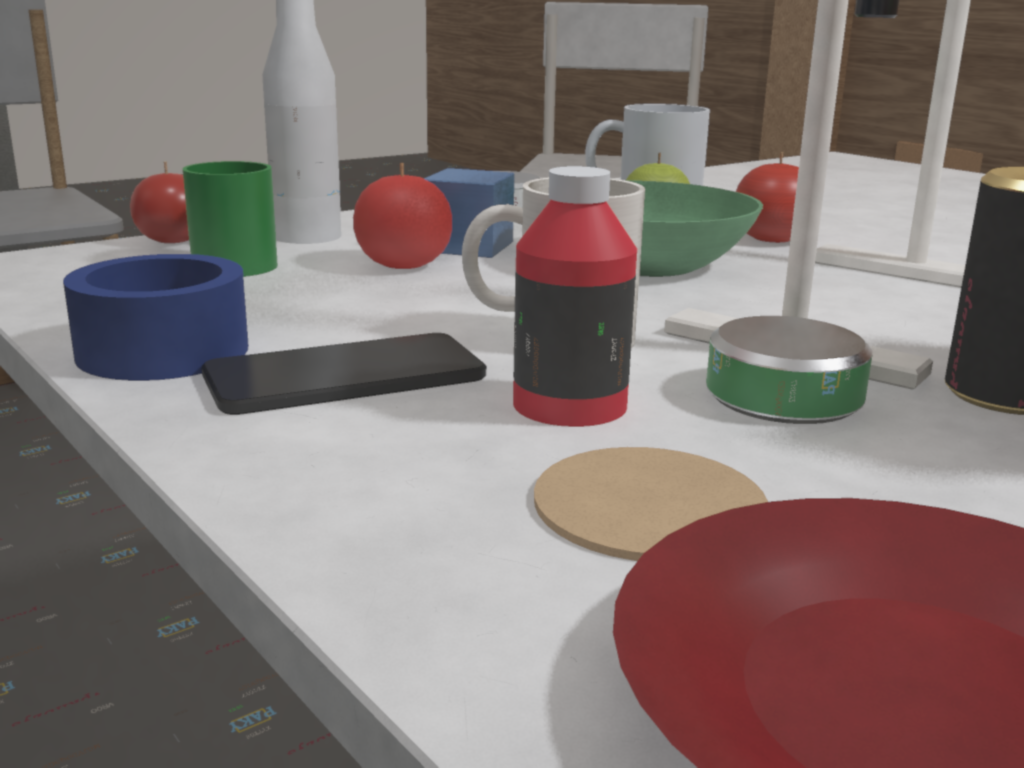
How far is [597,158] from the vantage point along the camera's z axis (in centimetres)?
274.2

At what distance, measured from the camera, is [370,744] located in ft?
1.045

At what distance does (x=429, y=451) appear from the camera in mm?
487

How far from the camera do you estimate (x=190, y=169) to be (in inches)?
30.79

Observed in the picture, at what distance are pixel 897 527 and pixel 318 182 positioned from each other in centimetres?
61.5

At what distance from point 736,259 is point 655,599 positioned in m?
0.568

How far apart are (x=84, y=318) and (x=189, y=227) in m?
0.228

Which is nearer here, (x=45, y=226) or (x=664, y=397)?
(x=664, y=397)

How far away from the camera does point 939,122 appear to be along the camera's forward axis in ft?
2.522

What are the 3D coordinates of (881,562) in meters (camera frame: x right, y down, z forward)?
(0.137, 0.066, 0.379)

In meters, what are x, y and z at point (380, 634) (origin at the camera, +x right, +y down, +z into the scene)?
(-0.045, 0.085, 0.348)

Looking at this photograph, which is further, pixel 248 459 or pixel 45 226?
pixel 45 226

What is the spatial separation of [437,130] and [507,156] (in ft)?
2.236

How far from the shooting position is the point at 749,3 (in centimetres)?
371.5

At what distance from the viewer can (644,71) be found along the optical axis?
13.862 feet

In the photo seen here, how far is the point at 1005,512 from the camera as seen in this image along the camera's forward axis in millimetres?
440

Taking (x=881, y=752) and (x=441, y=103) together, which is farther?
(x=441, y=103)
